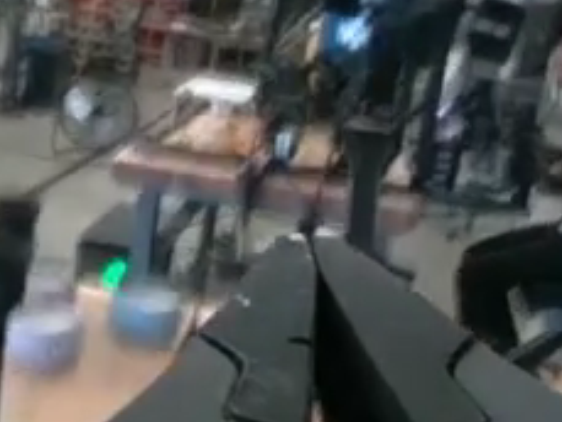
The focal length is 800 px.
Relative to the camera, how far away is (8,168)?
15.579 feet

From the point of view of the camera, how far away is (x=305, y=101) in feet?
6.990

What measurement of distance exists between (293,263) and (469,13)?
0.712 metres

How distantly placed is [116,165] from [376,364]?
77.49 inches

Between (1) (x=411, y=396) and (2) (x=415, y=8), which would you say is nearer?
(1) (x=411, y=396)

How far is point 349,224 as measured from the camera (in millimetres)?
1051

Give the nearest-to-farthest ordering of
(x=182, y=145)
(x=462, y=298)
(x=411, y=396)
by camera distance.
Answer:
(x=411, y=396)
(x=182, y=145)
(x=462, y=298)

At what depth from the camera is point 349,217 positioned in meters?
1.059

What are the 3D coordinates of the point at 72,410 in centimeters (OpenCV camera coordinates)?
(-14.7, 14.0, 56.4)

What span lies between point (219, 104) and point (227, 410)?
8.385 ft

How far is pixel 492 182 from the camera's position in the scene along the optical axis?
2423mm

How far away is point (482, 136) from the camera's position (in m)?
2.464

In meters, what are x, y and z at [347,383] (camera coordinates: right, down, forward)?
(0.007, 0.018, 0.086)

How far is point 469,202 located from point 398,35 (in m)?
1.760

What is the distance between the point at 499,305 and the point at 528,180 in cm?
84.4

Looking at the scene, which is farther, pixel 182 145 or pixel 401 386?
pixel 182 145

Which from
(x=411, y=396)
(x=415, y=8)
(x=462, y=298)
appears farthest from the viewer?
(x=462, y=298)

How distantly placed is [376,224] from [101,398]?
553 millimetres

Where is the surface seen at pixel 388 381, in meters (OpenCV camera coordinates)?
(0.009, 0.015, 0.071)

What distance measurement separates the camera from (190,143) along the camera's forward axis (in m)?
2.238

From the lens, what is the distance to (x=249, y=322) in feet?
0.263

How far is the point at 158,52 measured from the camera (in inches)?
186.25
